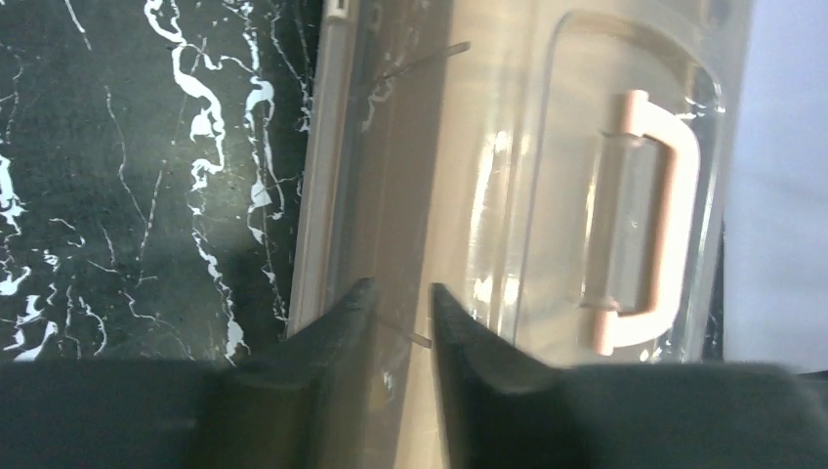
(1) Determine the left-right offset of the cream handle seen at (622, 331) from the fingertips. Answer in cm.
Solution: Right: 10.5 centimeters
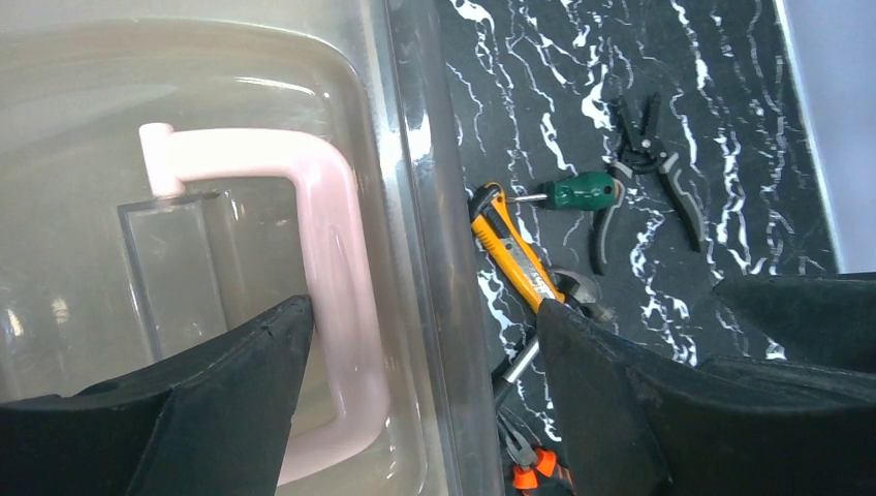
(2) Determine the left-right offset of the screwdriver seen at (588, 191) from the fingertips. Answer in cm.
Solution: Right: 13.6 centimeters
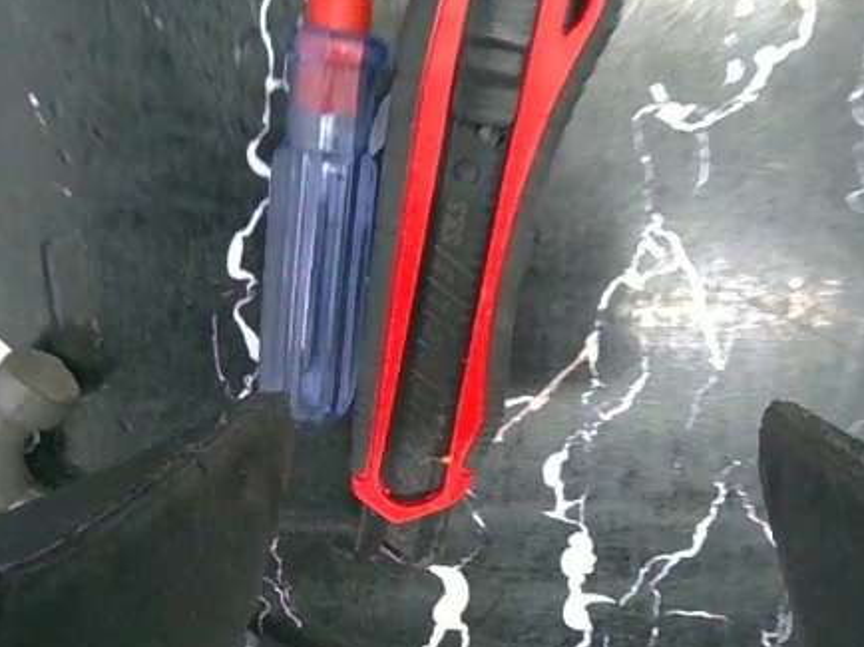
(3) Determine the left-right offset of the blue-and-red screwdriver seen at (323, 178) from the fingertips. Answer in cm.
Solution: Left: 3.9 centimeters
